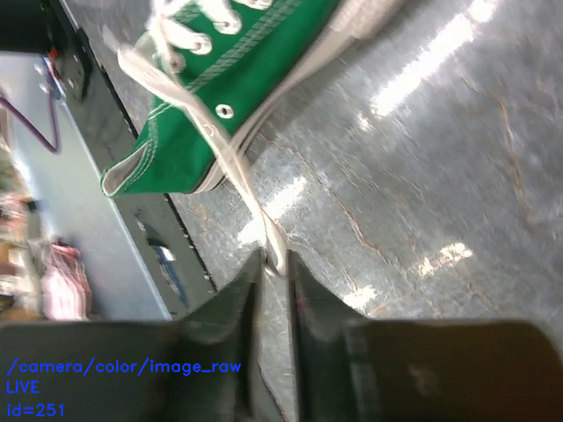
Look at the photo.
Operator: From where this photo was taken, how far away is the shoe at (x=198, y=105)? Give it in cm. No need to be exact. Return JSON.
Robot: {"result_cm": 15}
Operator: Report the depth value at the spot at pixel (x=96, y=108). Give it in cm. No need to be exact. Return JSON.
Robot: {"result_cm": 39}
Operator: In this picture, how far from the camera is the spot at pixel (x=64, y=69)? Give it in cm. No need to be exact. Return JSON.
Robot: {"result_cm": 41}
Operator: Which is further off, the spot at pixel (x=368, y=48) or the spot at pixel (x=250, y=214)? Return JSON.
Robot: {"result": "spot at pixel (x=250, y=214)"}
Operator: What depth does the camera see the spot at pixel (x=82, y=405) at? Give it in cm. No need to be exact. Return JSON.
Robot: {"result_cm": 3}
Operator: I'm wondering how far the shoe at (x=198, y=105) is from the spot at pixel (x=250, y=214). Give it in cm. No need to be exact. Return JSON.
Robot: {"result_cm": 11}
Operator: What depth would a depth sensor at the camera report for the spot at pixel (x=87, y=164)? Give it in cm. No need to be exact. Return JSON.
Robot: {"result_cm": 46}
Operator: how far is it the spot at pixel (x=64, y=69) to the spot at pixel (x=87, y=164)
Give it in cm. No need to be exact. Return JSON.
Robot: {"result_cm": 12}
